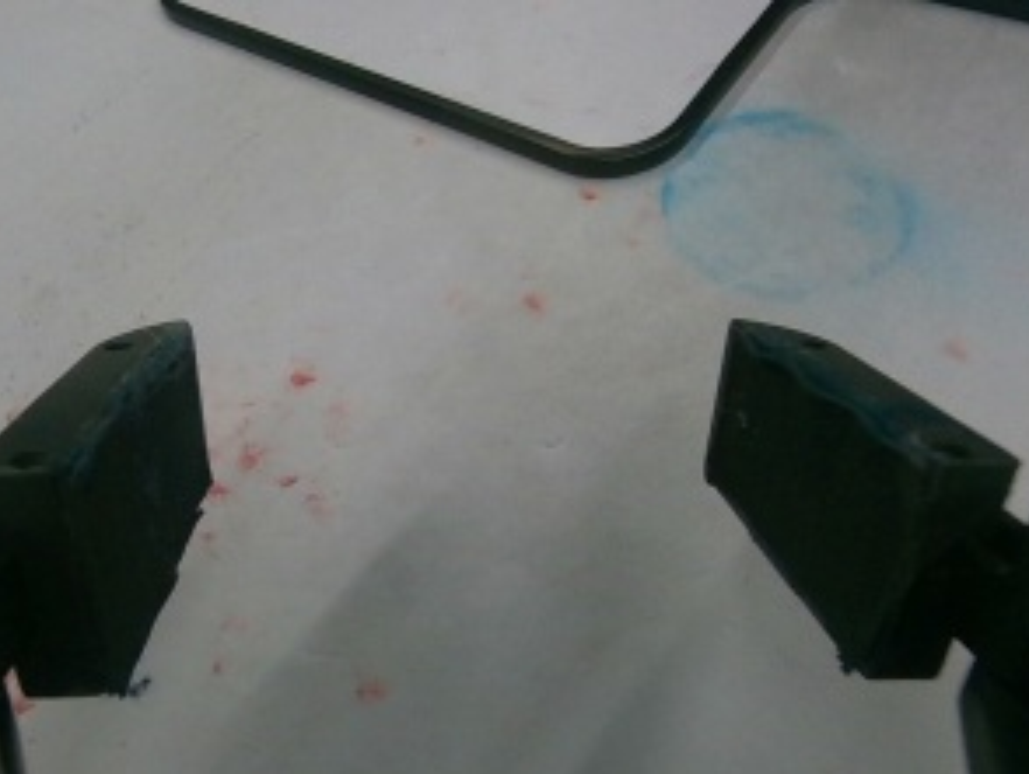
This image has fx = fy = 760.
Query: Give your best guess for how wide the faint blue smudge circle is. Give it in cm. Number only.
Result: 4.5
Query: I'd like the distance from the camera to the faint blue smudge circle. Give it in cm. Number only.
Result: 14.5
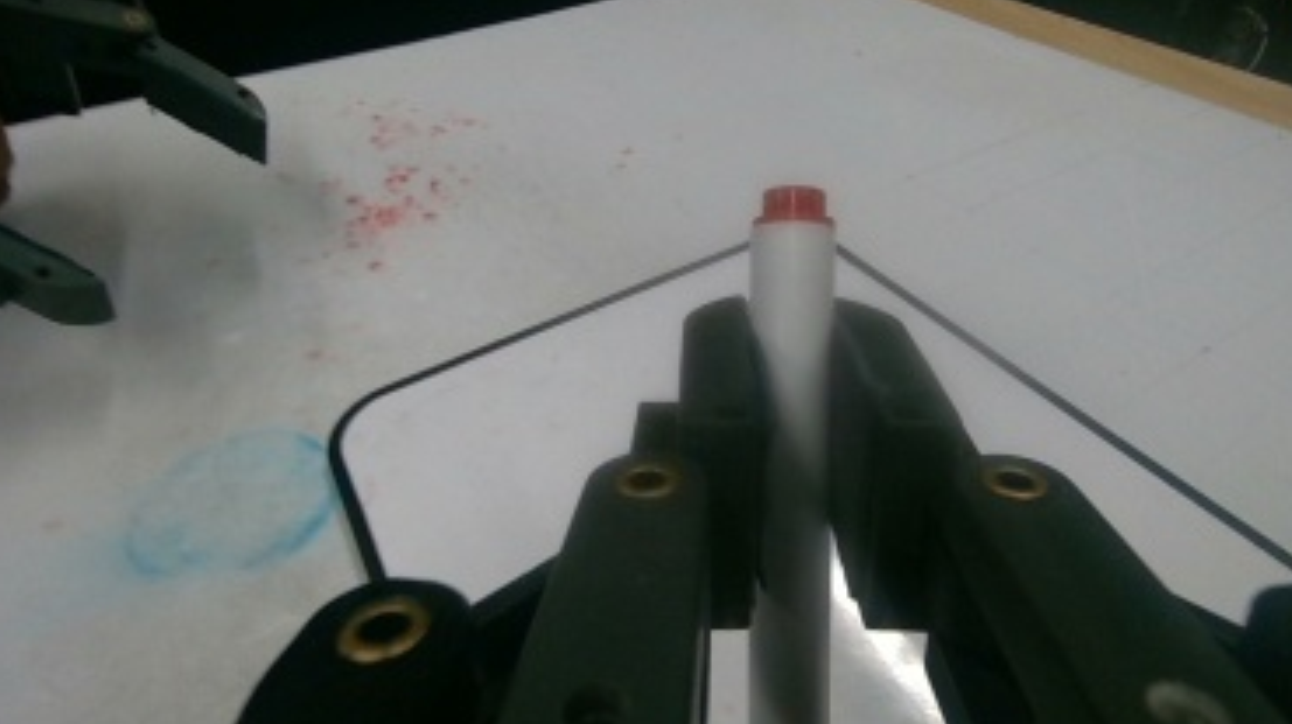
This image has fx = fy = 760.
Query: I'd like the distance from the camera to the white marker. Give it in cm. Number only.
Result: 9.1
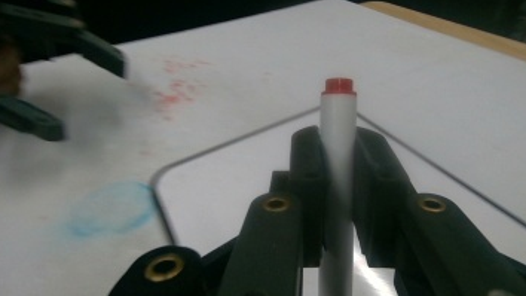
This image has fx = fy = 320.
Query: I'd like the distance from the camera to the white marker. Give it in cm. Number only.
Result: 9.0
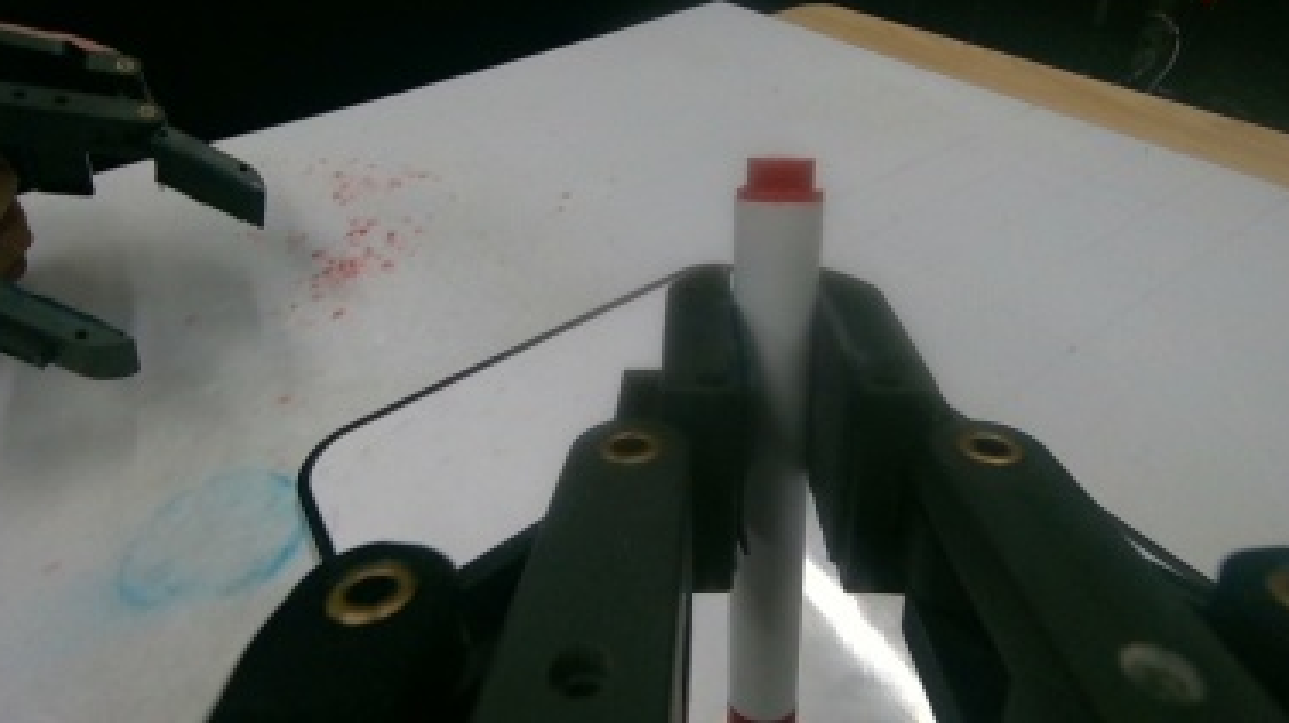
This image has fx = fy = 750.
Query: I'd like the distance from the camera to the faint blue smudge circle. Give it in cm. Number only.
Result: 20.1
